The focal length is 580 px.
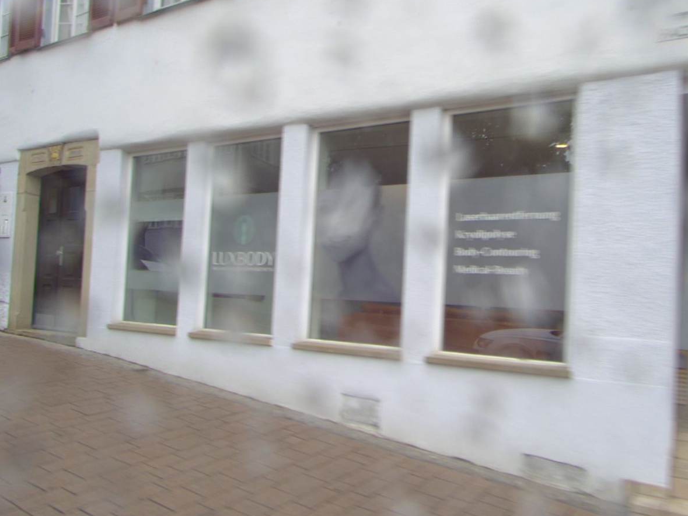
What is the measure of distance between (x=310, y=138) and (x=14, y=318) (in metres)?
5.36

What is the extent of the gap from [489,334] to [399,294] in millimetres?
879

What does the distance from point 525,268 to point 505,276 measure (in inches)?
6.7

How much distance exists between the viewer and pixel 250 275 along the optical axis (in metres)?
6.04

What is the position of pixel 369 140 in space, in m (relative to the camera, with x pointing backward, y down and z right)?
(-6.59, -1.28, 0.30)

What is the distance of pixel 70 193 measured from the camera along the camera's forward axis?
739 cm

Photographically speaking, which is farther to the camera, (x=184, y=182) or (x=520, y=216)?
(x=184, y=182)

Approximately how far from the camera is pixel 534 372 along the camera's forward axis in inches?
164

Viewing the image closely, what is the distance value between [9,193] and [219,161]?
3923 millimetres

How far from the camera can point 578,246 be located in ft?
13.8

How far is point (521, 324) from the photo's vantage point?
16.5 feet

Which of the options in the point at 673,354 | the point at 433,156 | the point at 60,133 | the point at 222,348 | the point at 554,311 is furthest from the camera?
the point at 60,133

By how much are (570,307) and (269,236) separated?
3.10 metres

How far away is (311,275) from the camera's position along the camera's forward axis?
5.65m

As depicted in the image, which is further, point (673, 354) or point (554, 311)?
point (554, 311)

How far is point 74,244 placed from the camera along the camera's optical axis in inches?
313

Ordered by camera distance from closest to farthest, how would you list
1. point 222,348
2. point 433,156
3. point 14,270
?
point 433,156 < point 222,348 < point 14,270

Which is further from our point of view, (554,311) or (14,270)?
(14,270)

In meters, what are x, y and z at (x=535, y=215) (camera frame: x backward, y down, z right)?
(-4.41, -0.32, 1.50)

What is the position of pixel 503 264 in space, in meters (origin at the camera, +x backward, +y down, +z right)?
(-4.53, 0.05, 1.28)

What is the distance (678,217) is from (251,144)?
4192mm

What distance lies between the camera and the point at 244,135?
20.2 feet

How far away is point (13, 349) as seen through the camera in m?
7.10
